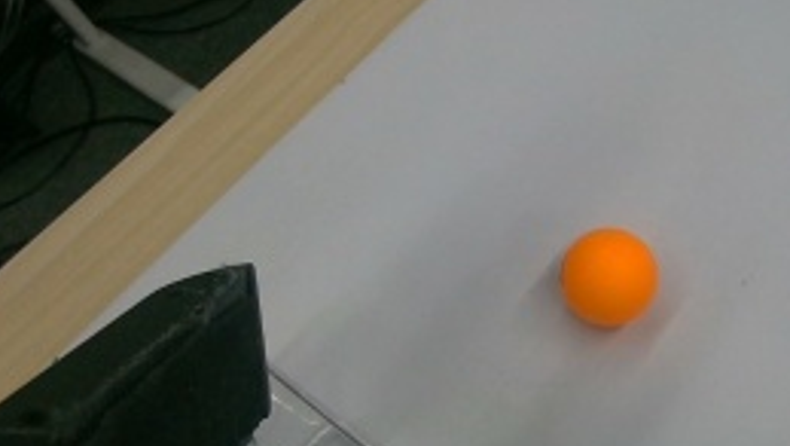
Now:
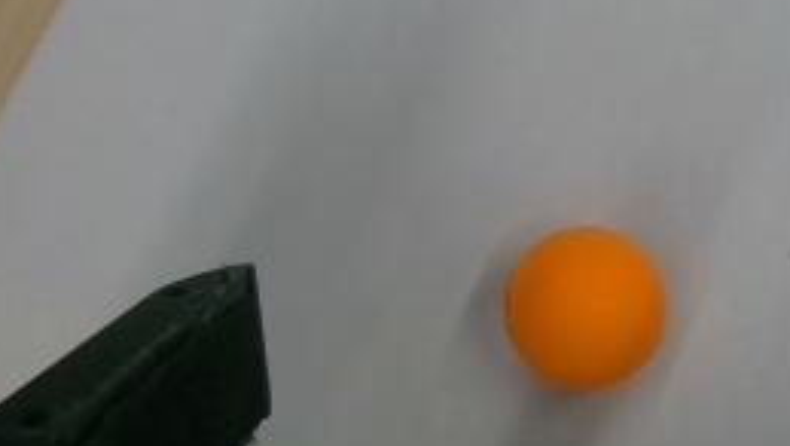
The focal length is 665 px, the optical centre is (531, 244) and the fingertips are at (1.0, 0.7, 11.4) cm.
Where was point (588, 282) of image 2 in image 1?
[606, 257]
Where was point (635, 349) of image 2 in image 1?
[632, 302]
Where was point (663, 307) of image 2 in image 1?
[653, 285]
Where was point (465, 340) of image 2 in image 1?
[527, 305]
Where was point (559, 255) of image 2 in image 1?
[591, 242]
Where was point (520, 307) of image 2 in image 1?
[564, 277]
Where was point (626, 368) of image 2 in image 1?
[625, 313]
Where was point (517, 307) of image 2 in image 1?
[562, 278]
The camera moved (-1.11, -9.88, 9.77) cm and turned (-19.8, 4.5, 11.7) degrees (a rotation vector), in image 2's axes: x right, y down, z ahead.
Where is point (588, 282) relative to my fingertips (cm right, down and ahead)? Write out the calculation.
Match in image 1: (606, 257)
Lens distortion: small
Corrected for the turn = (606, 257) rotated by (19.8, -4.5, -11.7) degrees = (533, 10)
Disparity in y = 10 - 282 = -272 px
Pixels from centre = 10 - 244 = -234 px
Depth = (focal length * move down - pixels from centre * move ahead) / disparity = (665 * (-9.88) - (-234) * 9.77) / (-272) = (-6570.2 - (-2286.18)) / (-272) = -4284.02 / (-272) = 15.8 cm
Right of the camera = (x - centre x) * depth / focal length = (588 - 531) * 15.8 / 665 = 1.4 cm
Down from the camera = (y - centre y) * depth / focal length = (282 - 244) * 15.8 / 665 = 0.9 cm
From the fingertips = (right, down, depth) - fingertips = (1.4, 0.9, 15.8) - (1.0, 0.7, 11.4) = (0.4, 0.2, 4.4) cm
Between the fingers? no
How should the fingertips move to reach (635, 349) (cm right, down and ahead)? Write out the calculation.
Match in image 1: (632, 302)
Lens distortion: small
Corrected for the turn = (632, 302) rotated by (19.8, -4.5, -11.7) degrees = (567, 53)
Disparity in y = 53 - 349 = -296 px
Pixels from centre = 53 - 244 = -191 px
Depth = (focal length * move down - pixels from centre * move ahead) / disparity = (665 * (-9.88) - (-191) * 9.77) / (-296) = (-6570.2 - (-1866.07)) / (-296) = -4704.13 / (-296) = 15.9 cm
Right of the camera = (x - centre x) * depth / focal length = (635 - 531) * 15.9 / 665 = 2.5 cm
Down from the camera = (y - centre y) * depth / focal length = (349 - 244) * 15.9 / 665 = 2.5 cm
From the fingertips = (right, down, depth) - fingertips = (2.5, 2.5, 15.9) - (1.0, 0.7, 11.4) = (1.5, 1.8, 4.5) cm
Between the fingers? no
